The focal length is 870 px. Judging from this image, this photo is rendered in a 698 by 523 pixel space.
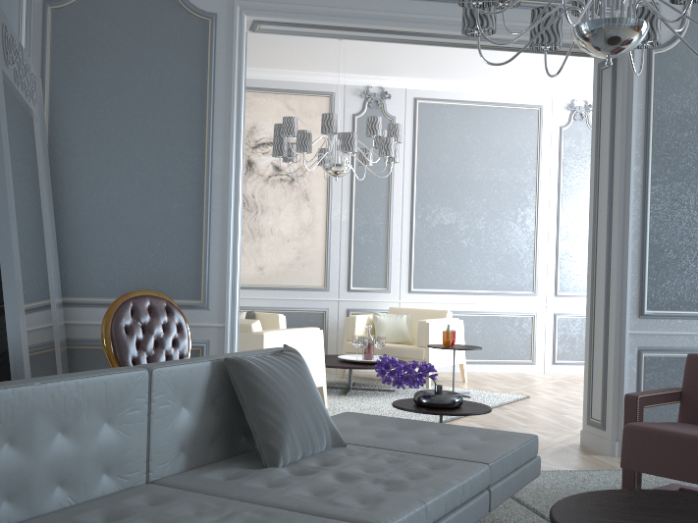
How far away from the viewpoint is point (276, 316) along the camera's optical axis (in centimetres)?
730

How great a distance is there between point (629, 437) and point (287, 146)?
3.74m

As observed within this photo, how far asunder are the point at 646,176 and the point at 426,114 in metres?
3.77

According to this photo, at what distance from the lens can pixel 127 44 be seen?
13.5 ft

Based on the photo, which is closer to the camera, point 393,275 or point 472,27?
point 472,27

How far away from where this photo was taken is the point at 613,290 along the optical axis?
4755 millimetres

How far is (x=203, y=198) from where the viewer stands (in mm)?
4211

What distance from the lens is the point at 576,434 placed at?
5.34 metres

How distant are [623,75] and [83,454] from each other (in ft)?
12.1

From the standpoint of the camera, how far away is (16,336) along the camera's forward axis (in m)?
2.59

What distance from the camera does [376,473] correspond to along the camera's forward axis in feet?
8.23

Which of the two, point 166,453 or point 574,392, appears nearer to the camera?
point 166,453

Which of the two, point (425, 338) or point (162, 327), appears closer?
point (162, 327)

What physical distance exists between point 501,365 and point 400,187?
77.5 inches

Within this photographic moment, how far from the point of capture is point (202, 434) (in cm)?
253

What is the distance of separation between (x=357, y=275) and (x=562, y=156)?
7.64 ft

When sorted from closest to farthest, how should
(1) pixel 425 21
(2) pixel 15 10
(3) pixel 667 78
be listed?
(2) pixel 15 10 → (1) pixel 425 21 → (3) pixel 667 78

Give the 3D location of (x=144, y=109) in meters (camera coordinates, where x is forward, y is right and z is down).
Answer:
(4.14, -0.98, -0.73)

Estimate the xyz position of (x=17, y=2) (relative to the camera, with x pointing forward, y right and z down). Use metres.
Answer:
(3.50, -1.36, -1.06)

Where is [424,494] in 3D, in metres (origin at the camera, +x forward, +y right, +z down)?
(2.32, 0.20, 0.62)

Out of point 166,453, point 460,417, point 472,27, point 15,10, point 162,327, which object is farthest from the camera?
point 460,417

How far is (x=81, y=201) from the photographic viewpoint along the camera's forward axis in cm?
407

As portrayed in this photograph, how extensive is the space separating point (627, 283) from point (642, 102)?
96 cm
